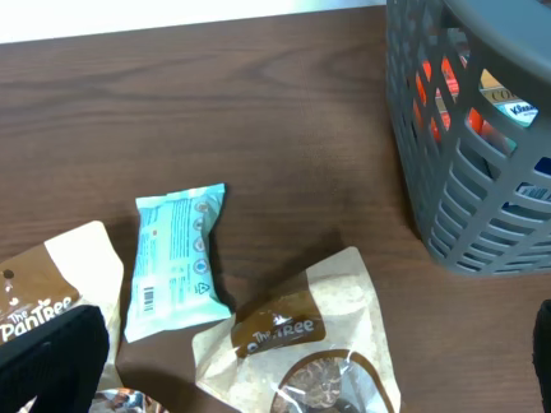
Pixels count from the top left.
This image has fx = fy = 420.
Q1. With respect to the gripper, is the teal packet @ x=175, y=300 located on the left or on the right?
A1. For alignment with the teal packet, the direction of travel is left.

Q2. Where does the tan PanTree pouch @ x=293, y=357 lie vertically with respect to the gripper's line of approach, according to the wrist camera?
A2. In the end effector frame, the vertical misalignment between the approach axis and the tan PanTree pouch @ x=293, y=357 is 16.2 centimetres down.

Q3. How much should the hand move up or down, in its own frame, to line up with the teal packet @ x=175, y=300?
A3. The gripper's vertical error to the teal packet @ x=175, y=300, expressed in its own frame, is 15.4 centimetres down.

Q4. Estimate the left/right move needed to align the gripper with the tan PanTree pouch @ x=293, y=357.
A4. The sideways correction needed to align the end effector with the tan PanTree pouch @ x=293, y=357 is 0.4 centimetres left.

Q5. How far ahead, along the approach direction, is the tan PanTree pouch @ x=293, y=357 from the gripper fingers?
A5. The approach-axis offset between the TCP and the tan PanTree pouch @ x=293, y=357 is 13.4 centimetres.

